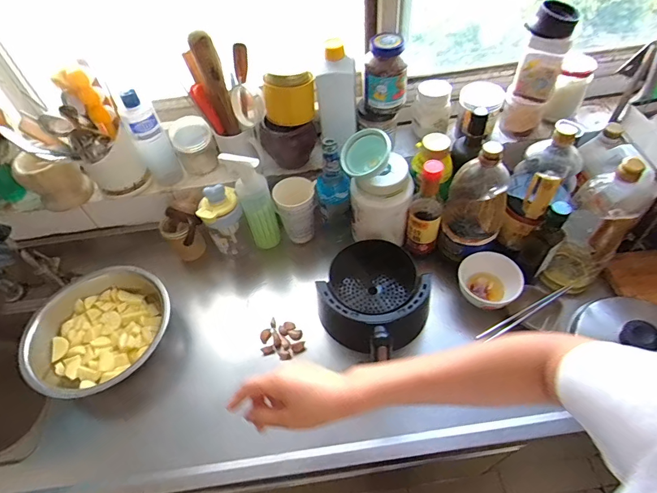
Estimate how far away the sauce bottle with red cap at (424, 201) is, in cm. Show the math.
Edge pixels: (433, 159), (417, 256)
Real span ≈ 19.1 cm
Apparent span = √((433 - 417)² + (256 - 159)²) = 98 px
Focal length ≈ 410 px
Distance from the camera = focal length · real span / apparent span = 410 · 19.1 / 98 = 79.9 cm
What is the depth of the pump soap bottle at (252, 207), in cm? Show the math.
Edge pixels: (235, 154), (275, 247)
Real span ≈ 20.8 cm
Apparent span = √((275 - 235)² + (247 - 154)²) = 101 px
Distance from the camera = focal length · real span / apparent span = 410 · 20.8 / 101 = 84.4 cm
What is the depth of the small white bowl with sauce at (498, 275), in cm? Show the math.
Edge pixels: (457, 279), (524, 279)
Real span ≈ 13.0 cm
Apparent span = 524 - 457 = 67 px
Distance from the camera = focal length · real span / apparent span = 410 · 13.0 / 67 = 79.6 cm
